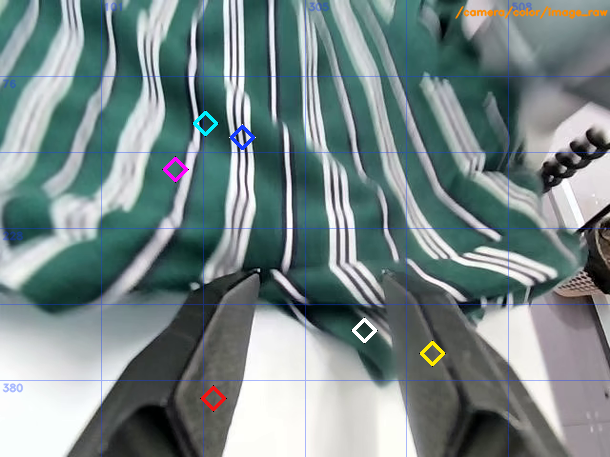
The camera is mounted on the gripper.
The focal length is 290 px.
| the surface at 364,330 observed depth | 111 mm |
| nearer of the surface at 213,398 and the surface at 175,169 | The surface at 213,398 |
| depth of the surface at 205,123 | 125 mm |
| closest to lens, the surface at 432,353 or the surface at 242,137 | The surface at 432,353 |
